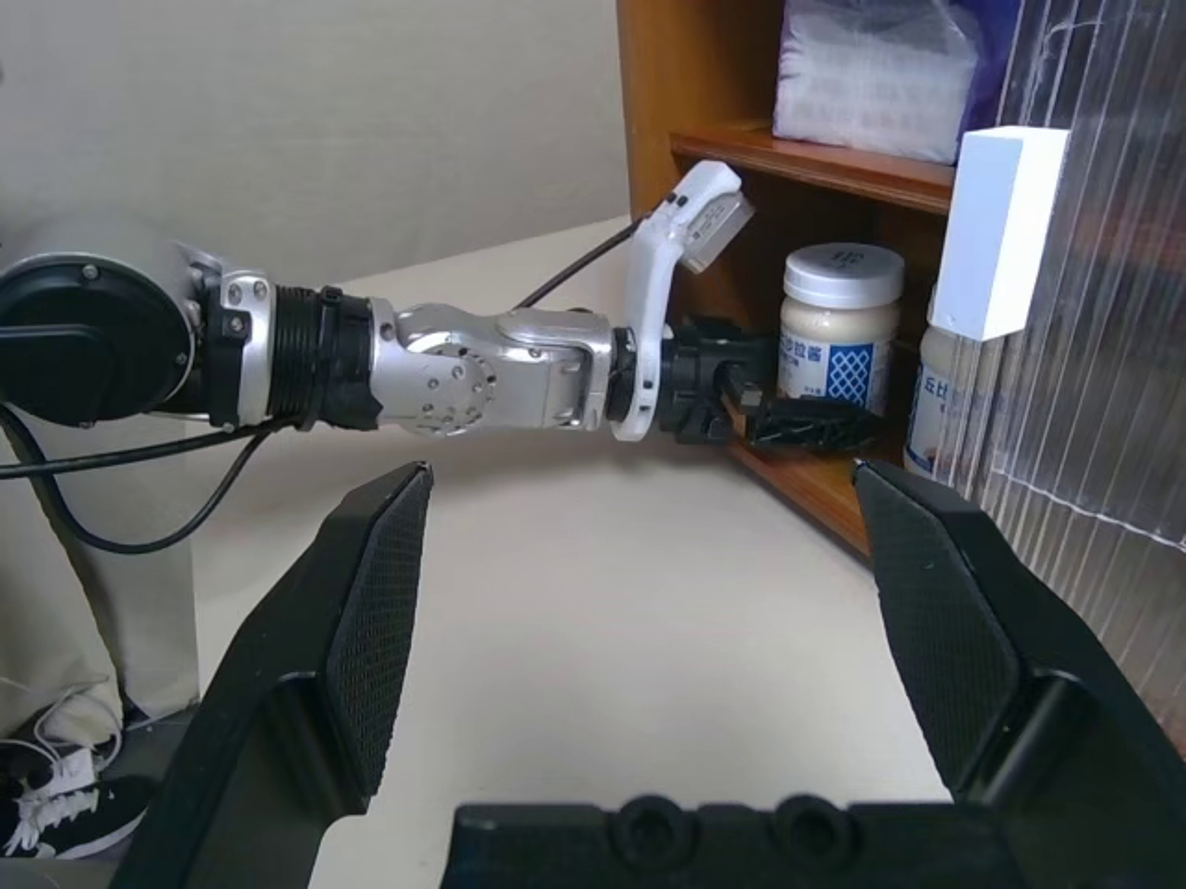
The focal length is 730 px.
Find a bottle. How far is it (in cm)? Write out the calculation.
Location: (842, 287)
Opposite edges: (830, 397), (847, 244)
Span in pixels = √((847 - 830)² + (397 - 244)²) = 154 px
True span ≈ 7.3 cm
Distance = focal length · true span / span in pixels = 730 · 7.3 / 154 = 34.6 cm
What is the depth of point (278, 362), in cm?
27.9
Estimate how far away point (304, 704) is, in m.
0.067
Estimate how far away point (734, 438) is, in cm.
37.6
